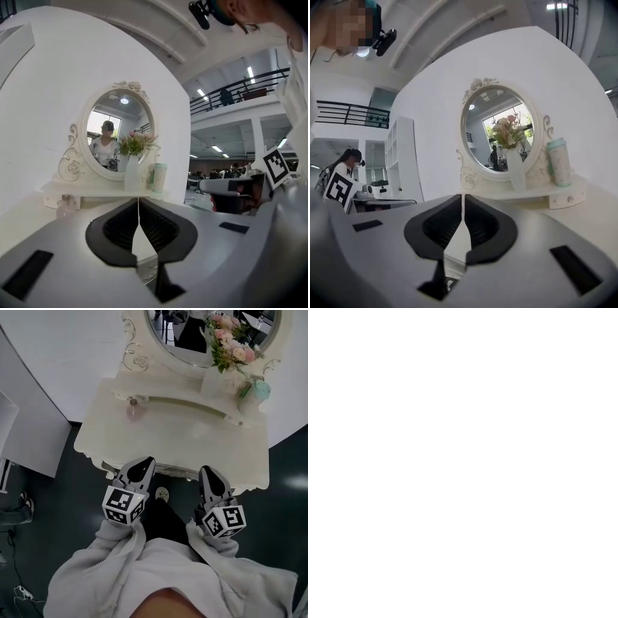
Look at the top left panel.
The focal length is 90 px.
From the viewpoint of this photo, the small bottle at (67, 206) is 24.4 cm away.
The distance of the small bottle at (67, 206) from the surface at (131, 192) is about 33.4 cm.
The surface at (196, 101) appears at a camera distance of 332.3 cm.
